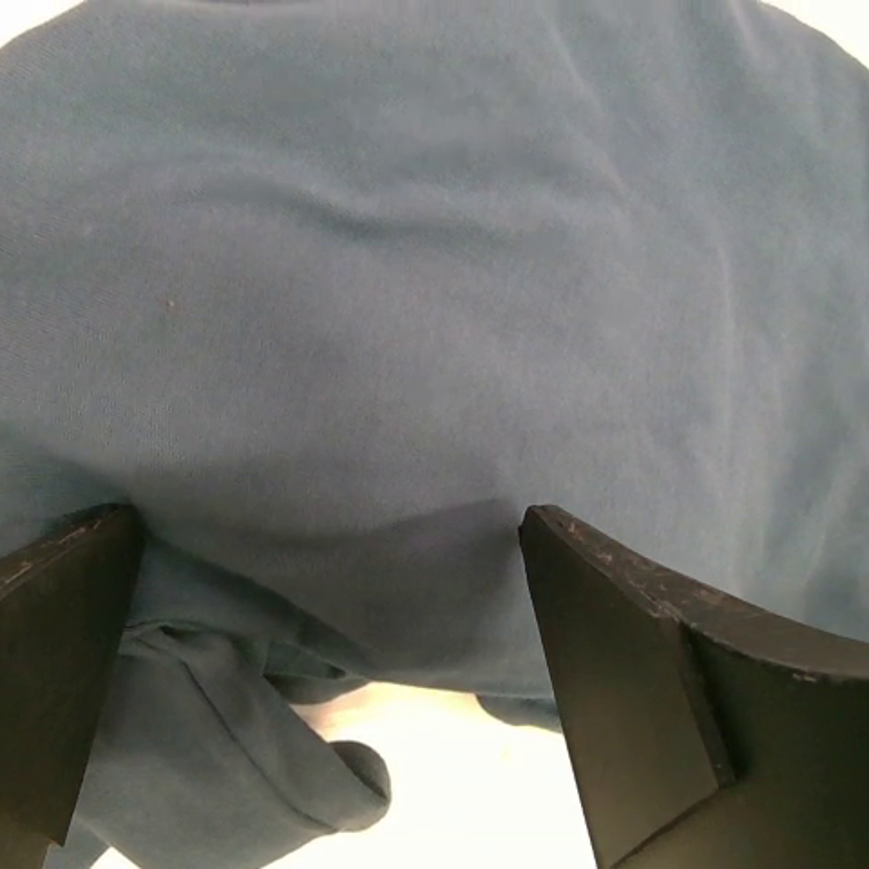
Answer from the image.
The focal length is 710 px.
The along-axis distance from the fingertips to the cloth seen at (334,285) works out to 1.6 inches.
